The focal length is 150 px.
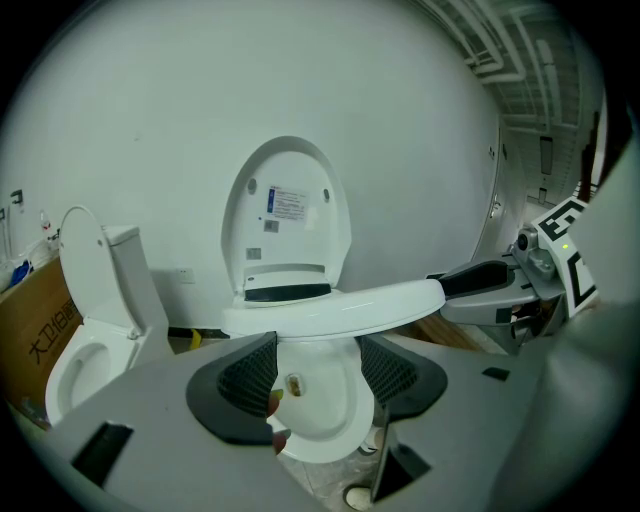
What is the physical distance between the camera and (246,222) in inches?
17.65

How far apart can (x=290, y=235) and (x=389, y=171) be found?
1.912ft

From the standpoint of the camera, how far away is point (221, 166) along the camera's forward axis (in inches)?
17.52

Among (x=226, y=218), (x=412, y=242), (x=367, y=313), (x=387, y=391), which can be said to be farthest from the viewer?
(x=412, y=242)

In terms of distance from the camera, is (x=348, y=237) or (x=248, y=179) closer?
(x=248, y=179)

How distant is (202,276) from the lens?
58.2 cm

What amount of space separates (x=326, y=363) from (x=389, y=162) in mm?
940

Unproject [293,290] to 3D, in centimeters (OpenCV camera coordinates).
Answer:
(-8.4, 11.0, 49.0)

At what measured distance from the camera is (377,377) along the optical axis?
66mm

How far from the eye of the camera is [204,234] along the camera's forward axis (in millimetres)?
520

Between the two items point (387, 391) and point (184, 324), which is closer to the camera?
point (387, 391)

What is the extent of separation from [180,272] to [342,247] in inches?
28.34

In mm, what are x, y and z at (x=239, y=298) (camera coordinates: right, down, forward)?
(-253, 131, 441)

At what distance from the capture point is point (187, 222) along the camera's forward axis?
1.569 feet

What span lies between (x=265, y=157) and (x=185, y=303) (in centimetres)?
77.3

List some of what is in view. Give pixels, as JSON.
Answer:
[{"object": "seat", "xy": [340, 306]}, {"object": "bowl", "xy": [321, 410]}]

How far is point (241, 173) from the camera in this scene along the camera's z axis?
0.38 m

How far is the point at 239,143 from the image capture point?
1.421 ft
